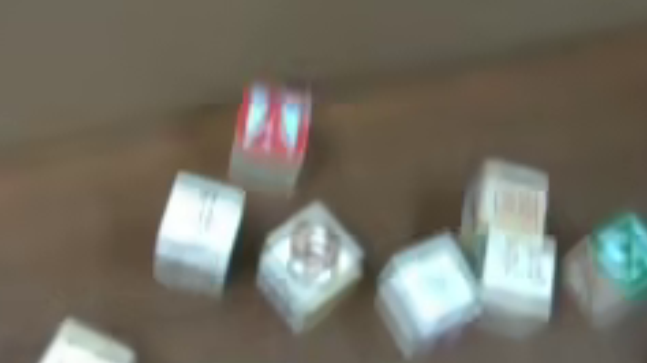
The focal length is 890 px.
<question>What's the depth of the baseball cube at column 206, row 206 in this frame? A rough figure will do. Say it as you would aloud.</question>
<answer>thirty-six centimetres</answer>
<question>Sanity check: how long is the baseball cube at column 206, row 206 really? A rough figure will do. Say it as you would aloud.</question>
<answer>five centimetres</answer>
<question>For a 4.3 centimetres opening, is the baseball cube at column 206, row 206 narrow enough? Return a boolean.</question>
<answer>true</answer>
